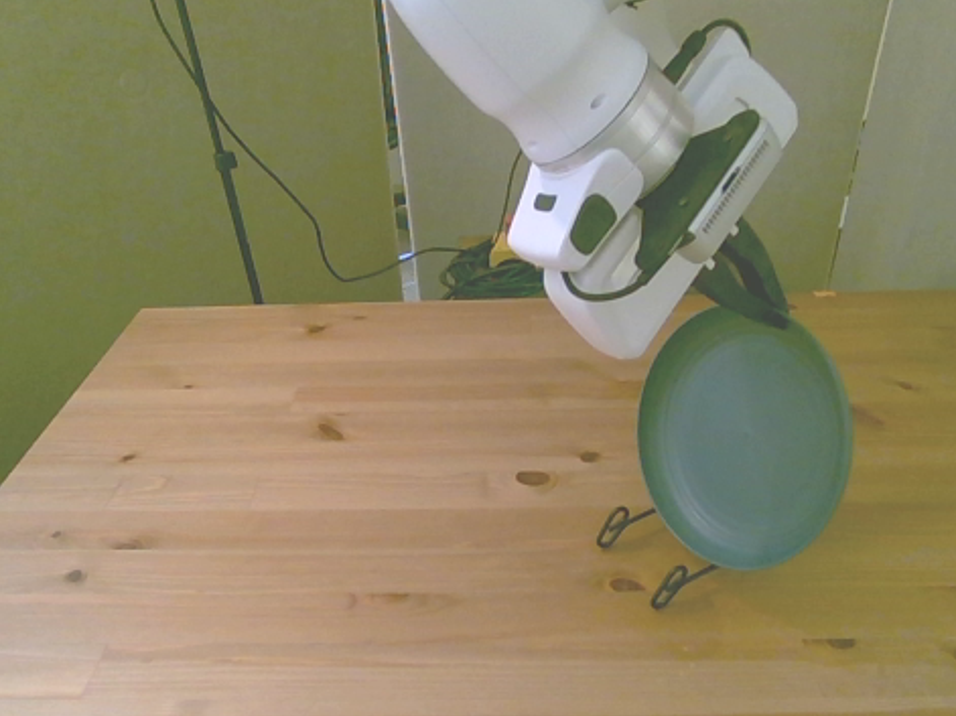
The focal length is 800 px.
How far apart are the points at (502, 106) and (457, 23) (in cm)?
5.0
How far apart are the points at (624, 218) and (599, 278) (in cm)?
3.8
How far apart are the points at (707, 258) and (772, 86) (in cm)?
11.0
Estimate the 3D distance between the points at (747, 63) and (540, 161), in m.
0.14
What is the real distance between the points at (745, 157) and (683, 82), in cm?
6.1
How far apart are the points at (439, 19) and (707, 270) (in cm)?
23.2
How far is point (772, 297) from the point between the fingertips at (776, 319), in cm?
2.8
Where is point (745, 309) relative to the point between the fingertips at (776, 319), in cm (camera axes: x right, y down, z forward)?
-3.1, -0.5, -3.0
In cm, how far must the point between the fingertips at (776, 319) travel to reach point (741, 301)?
4.9
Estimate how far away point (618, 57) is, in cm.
41.4
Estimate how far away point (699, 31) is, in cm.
47.3
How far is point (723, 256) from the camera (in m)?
0.51
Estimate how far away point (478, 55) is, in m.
0.39
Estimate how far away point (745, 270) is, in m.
0.53
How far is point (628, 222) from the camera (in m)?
0.45
